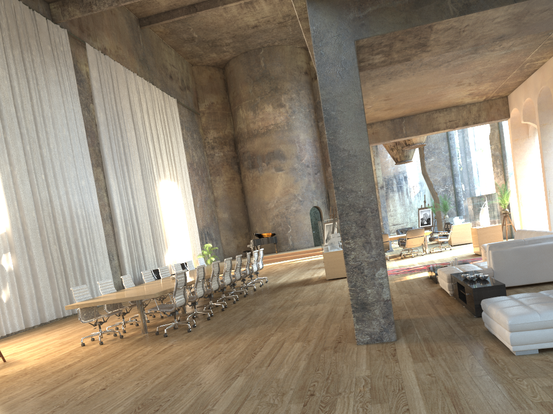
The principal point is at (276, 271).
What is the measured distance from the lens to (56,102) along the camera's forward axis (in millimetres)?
13763

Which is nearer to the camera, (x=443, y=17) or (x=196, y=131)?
(x=443, y=17)

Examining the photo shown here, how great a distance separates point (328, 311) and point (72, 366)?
3.91m

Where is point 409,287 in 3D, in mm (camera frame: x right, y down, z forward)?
(2506, 303, 8972)

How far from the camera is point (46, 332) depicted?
1066 cm

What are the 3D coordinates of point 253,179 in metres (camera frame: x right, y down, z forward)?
(-1.35, -5.28, 27.24)

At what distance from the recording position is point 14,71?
12.3 m

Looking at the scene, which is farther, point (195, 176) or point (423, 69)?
point (195, 176)

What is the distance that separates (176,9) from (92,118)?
7778mm

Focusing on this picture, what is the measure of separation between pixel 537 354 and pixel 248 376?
8.69ft

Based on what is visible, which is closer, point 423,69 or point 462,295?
point 462,295

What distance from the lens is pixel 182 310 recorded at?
1023 centimetres

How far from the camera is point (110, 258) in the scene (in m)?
15.8

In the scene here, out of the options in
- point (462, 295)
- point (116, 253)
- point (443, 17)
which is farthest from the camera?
point (116, 253)

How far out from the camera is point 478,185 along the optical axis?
26.8 meters

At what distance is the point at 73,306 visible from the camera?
25.2 feet

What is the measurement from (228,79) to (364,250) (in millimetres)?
25135

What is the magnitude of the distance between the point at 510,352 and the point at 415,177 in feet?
75.1

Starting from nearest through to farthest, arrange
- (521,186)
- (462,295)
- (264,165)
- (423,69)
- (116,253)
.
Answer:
1. (462,295)
2. (423,69)
3. (521,186)
4. (116,253)
5. (264,165)

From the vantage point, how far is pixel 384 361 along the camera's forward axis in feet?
15.2

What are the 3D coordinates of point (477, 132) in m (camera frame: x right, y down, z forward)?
(16.17, -11.13, 38.15)

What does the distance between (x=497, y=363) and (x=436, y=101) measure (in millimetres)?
8686

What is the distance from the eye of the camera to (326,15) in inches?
198
